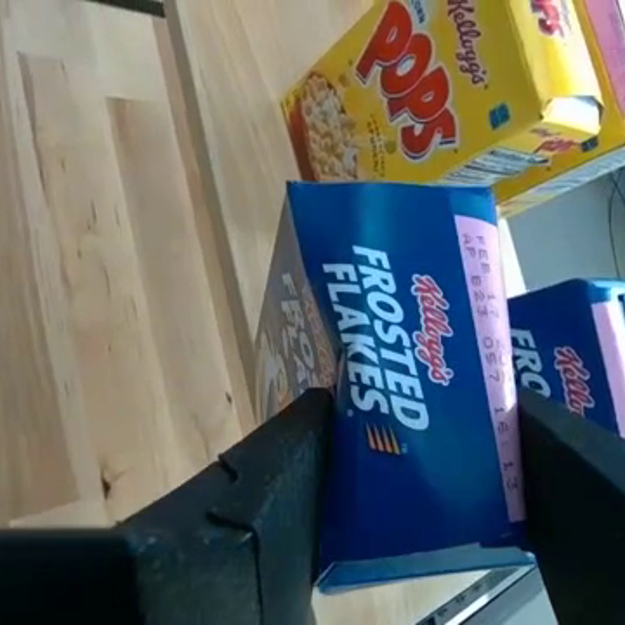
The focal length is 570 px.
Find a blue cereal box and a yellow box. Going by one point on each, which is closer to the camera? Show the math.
Blue cereal box: at (382, 328), depth ≈ 9.6 cm
Yellow box: at (448, 94), depth ≈ 19.4 cm
Depths: 9.6 < 19.4
Closer to the camera: blue cereal box
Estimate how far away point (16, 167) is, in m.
0.323
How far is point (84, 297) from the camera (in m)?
0.330
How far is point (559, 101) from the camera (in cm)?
17.4
